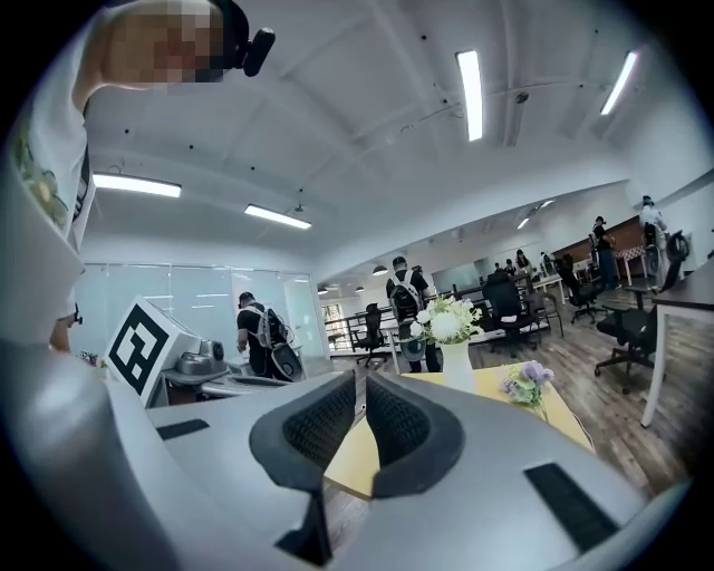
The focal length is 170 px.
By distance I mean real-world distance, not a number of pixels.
distance pixel (254, 239) and pixel (224, 258)
Use a full sentence.
Pixel (224, 258) lies at a distance from pixel (254, 239) of about 0.87 meters.
What's the range from the camera to pixel (257, 232)? Tell me briefly.
The scene depth at pixel (257, 232) is 3.55 meters.
Find the real distance, not the image one, between pixel (393, 178) and pixel (257, 232). Tell me briefly.
Between pixel (393, 178) and pixel (257, 232), the distance is 3.48 meters.
the depth at pixel (259, 180)? Tell me briefly.
The camera sees pixel (259, 180) at a depth of 2.61 meters.
Let me know the depth of pixel (258, 202). Tell me briefly.
The scene depth at pixel (258, 202) is 3.04 meters.
I want to know how far pixel (254, 239) is from the camera. Tell me briefly.
The camera is separated from pixel (254, 239) by 3.51 meters.
Depth of pixel (393, 178) from the viewer? Tell me briefly.
Pixel (393, 178) sits 3.59 meters from the camera.
